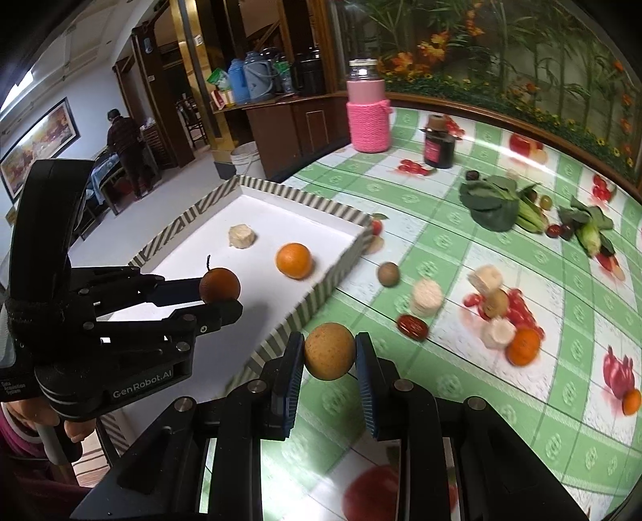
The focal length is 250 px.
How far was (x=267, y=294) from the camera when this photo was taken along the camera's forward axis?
0.765 ft

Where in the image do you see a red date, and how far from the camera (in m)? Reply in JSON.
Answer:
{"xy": [411, 327], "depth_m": 0.182}

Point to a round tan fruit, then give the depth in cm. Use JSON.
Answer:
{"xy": [330, 352], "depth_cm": 10.2}

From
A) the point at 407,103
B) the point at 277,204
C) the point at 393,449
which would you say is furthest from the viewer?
the point at 407,103

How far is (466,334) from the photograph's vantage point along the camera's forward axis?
0.184 meters

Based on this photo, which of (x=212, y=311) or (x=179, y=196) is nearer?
(x=212, y=311)

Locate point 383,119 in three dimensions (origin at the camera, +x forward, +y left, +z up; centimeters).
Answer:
(37.2, -10.1, 28.2)

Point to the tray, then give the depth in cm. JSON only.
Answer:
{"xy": [321, 295], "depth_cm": 21.1}

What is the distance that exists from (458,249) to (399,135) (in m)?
0.373

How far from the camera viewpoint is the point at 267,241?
280 mm

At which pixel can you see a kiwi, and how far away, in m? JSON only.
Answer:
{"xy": [388, 273], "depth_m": 0.216}

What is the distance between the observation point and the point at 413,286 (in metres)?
0.223

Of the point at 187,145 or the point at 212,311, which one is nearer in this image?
the point at 212,311

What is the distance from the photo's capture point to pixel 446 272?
228mm

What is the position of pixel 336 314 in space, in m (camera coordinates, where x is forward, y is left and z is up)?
(0.217, -0.008, -0.033)

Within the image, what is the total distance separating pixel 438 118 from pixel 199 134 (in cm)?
468.7

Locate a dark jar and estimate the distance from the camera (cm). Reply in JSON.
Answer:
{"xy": [439, 146], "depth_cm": 33.7}

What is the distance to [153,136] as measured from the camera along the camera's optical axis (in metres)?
2.533

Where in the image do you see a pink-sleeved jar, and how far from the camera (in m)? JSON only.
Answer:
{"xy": [368, 116], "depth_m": 0.364}

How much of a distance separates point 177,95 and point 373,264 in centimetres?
519.6

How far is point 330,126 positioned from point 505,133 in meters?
1.171

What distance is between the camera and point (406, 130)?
47.5 centimetres

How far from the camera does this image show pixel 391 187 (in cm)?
33.7
